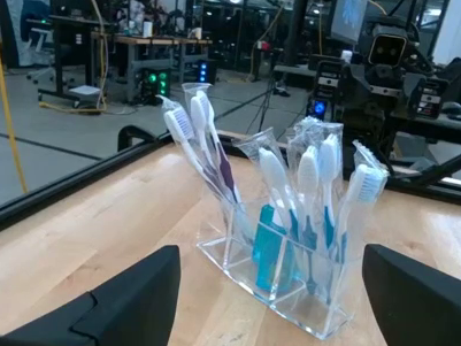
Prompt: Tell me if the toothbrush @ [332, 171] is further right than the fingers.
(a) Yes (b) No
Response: a

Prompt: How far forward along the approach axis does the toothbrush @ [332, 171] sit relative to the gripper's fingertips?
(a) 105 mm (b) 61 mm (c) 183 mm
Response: c

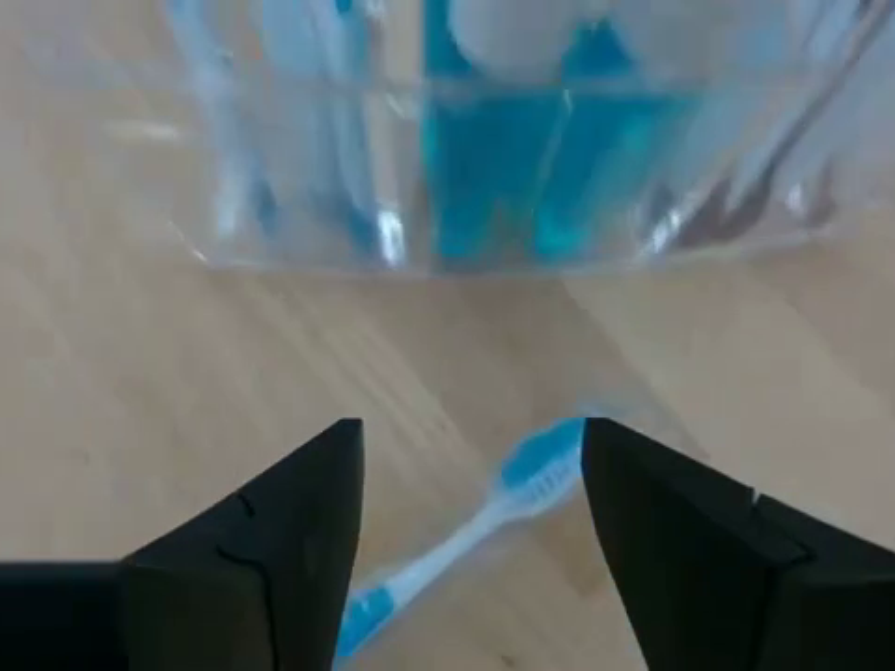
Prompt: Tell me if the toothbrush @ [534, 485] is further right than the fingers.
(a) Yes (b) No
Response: a

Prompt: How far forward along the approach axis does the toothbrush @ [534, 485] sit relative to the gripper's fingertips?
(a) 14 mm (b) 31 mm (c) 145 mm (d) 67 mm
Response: b

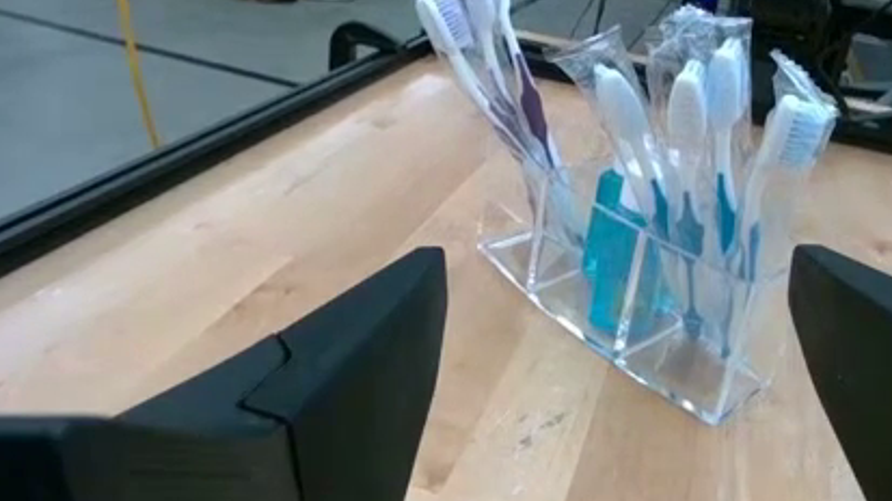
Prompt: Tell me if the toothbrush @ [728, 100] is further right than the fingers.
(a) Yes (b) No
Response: a

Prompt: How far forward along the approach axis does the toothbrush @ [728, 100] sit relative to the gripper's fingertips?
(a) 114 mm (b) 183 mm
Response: b

